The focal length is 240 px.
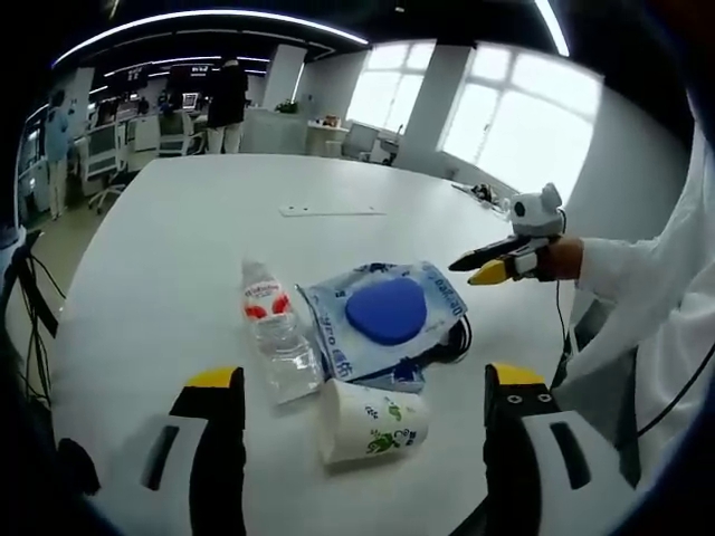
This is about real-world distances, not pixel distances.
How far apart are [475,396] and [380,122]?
13.431 ft

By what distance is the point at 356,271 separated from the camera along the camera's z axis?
11.17 inches

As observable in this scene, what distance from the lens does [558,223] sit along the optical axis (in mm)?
246

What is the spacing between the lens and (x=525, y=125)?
1717 mm

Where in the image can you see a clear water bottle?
(276, 329)

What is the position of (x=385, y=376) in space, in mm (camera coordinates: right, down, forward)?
(21, 107, 210)

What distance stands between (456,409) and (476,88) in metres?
3.18

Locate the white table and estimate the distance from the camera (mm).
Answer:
(168, 257), 273 mm

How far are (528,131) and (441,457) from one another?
2759 millimetres

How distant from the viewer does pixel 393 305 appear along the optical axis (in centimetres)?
27.2

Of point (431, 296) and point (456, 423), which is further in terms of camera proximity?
point (431, 296)

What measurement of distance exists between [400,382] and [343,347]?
0.07m

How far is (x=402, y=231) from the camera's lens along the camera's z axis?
0.57 meters

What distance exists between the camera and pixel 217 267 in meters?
0.30

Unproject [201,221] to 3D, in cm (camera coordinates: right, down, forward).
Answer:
(-31.6, -8.6, 37.1)

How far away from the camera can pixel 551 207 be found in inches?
9.64

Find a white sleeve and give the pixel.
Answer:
(648, 302)

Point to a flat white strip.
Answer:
(332, 209)

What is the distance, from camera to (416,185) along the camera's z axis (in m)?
1.06

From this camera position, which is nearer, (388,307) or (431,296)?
(388,307)

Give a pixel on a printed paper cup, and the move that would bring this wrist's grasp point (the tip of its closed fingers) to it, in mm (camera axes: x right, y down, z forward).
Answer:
(372,422), offset (8, 62, 18)

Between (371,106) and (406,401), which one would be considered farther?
(371,106)

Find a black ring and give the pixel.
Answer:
[453, 335]
